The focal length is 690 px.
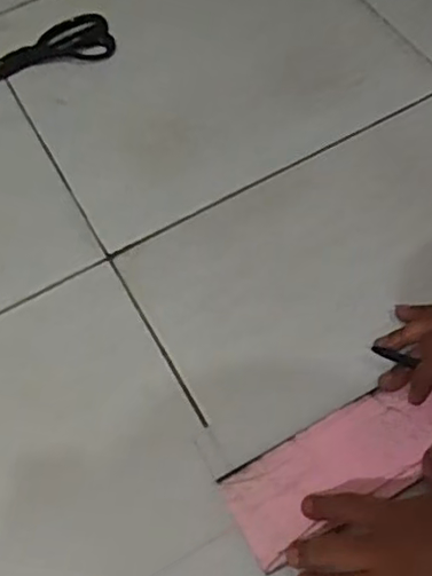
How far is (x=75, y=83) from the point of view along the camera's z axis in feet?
2.501

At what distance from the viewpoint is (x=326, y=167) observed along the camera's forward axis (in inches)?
26.33

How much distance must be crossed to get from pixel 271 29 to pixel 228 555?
563 mm

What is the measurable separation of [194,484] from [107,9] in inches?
22.36

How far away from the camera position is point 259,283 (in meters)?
0.608

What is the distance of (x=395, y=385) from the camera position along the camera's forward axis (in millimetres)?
530

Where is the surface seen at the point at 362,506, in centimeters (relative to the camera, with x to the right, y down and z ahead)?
(9.7, 14.4, 44.9)

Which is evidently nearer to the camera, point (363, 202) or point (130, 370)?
point (130, 370)

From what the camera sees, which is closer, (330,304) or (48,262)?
(330,304)

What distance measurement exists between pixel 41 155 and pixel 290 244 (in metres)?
0.275

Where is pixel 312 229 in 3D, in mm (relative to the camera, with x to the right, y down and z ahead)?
(88, -53, 624)

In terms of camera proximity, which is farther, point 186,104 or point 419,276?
point 186,104

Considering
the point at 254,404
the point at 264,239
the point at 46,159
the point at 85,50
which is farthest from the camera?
the point at 85,50

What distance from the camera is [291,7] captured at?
0.788 metres

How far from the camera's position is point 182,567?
1.591 ft

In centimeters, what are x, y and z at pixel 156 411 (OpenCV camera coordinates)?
(-4.7, 9.9, 55.4)

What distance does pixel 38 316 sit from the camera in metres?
0.615

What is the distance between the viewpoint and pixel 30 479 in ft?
1.719

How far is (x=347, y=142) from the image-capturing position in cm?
68.4

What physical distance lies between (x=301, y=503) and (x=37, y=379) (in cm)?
23.3

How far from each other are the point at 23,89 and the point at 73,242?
20.8 centimetres

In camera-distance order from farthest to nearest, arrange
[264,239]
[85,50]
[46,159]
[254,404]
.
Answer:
[85,50] > [46,159] > [264,239] > [254,404]

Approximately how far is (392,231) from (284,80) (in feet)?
0.739
